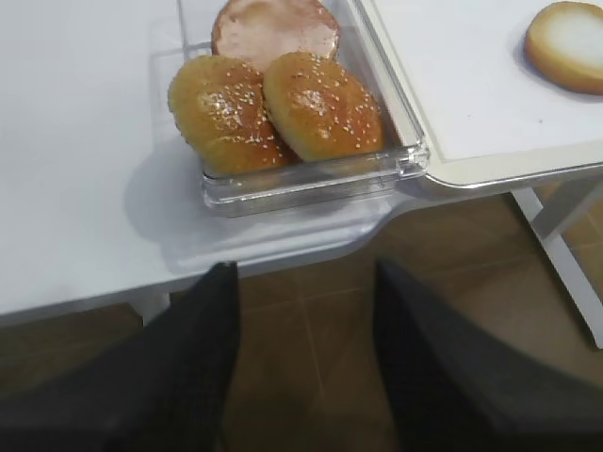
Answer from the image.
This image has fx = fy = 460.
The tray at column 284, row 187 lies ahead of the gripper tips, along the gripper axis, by fourteen centimetres.
